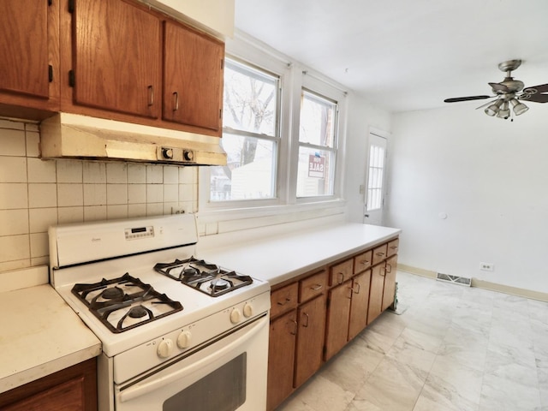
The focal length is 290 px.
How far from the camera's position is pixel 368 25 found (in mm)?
1951

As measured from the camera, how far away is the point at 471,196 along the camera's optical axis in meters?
3.92

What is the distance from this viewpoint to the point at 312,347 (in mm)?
1886

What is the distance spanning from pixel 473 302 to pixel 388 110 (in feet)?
9.07

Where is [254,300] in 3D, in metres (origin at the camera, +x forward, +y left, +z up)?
(1.33, 0.09, -0.43)

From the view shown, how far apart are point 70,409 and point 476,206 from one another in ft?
14.7

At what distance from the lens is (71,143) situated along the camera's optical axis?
102 cm

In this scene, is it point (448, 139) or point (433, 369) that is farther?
point (448, 139)

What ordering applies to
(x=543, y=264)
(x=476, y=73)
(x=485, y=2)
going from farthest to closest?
(x=543, y=264), (x=476, y=73), (x=485, y=2)

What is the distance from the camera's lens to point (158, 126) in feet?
4.28

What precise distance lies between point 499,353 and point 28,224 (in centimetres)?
334

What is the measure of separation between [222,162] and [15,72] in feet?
2.58

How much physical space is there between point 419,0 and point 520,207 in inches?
124

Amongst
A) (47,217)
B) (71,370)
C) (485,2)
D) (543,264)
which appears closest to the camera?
(71,370)

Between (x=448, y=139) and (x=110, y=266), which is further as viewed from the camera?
(x=448, y=139)

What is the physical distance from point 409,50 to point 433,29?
0.34 metres

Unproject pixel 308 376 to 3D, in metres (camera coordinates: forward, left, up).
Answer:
(1.90, -0.22, -1.10)

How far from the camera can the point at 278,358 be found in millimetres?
1628

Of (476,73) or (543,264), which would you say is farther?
(543,264)

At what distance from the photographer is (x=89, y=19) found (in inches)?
42.1

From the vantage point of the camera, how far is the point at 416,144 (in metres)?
4.33

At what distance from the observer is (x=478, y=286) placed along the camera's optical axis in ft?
12.8

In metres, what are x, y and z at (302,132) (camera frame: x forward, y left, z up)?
(2.88, -0.28, 0.72)
